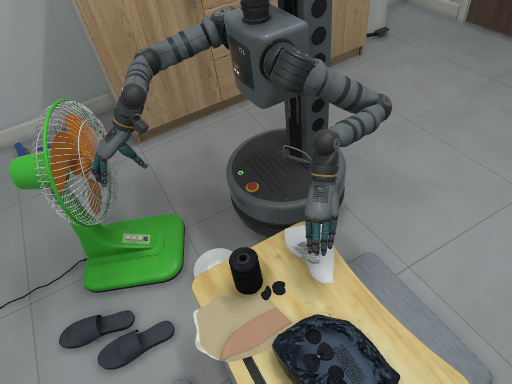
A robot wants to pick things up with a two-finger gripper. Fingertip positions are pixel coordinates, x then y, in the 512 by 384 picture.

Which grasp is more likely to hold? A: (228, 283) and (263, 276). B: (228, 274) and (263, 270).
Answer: B

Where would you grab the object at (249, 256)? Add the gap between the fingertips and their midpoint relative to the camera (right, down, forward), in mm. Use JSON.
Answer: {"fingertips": [[227, 270], [262, 261]], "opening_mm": 90, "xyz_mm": [-27, 182, 901]}

